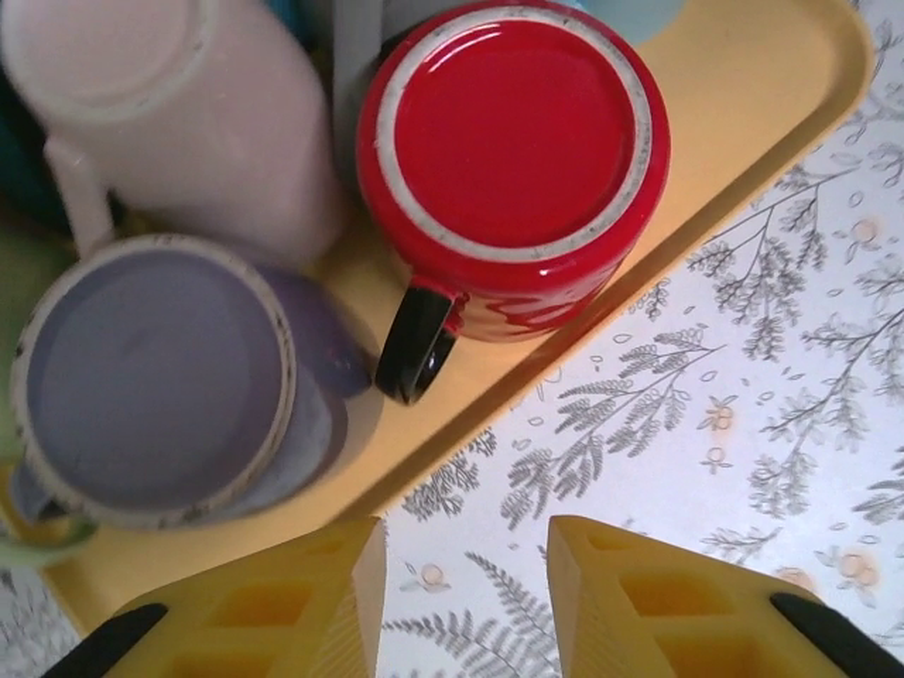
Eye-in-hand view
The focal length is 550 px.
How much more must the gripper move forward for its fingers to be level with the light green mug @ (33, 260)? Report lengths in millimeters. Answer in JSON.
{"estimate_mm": 96}
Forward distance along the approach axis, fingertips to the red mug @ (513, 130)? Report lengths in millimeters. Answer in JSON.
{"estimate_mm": 81}
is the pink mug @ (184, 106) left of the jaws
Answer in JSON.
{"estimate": true}
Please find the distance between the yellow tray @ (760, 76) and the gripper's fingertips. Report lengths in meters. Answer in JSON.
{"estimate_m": 0.230}
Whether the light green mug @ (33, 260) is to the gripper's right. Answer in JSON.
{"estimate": false}
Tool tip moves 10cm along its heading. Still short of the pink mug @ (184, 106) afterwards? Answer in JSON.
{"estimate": false}
